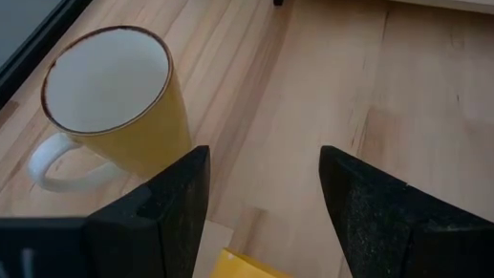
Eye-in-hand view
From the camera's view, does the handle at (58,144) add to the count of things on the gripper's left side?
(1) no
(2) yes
(2) yes

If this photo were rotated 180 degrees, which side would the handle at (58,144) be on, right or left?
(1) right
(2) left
(1) right

